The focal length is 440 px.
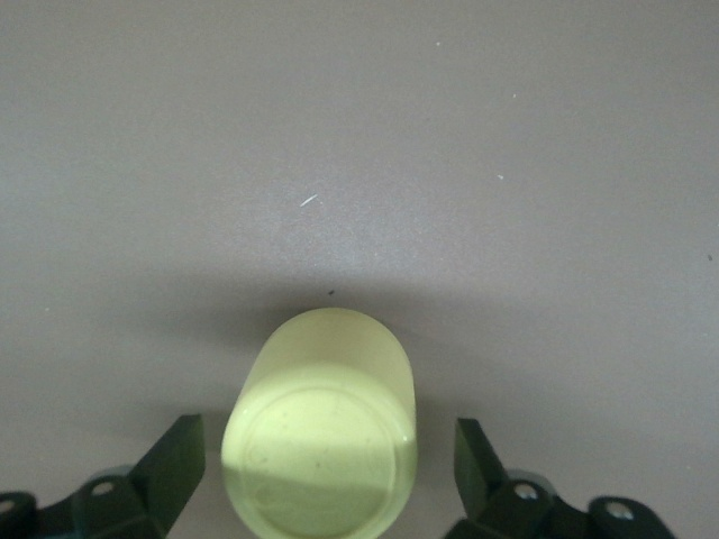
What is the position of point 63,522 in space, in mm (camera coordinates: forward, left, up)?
(101, 70, -59)

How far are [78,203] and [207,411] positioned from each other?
0.114 m

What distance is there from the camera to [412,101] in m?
0.204

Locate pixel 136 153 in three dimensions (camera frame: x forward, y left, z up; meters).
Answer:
(0.201, 0.105, 0.055)

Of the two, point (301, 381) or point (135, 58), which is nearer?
point (301, 381)

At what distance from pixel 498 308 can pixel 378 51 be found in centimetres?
13.4

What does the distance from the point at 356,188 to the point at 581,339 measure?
5.04 inches

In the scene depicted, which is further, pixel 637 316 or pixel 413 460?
pixel 637 316

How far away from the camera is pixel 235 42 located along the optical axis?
0.665 ft

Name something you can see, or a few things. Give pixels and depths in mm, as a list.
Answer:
- cup (327,383): 120 mm

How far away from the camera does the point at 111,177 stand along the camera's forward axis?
0.660 feet

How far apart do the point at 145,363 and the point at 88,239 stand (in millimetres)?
63

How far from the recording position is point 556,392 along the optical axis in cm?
20.4

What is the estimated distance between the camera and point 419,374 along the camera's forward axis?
0.666 ft

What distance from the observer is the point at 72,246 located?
0.658ft

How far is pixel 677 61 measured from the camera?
0.677 ft

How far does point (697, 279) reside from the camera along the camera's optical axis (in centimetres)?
20.6
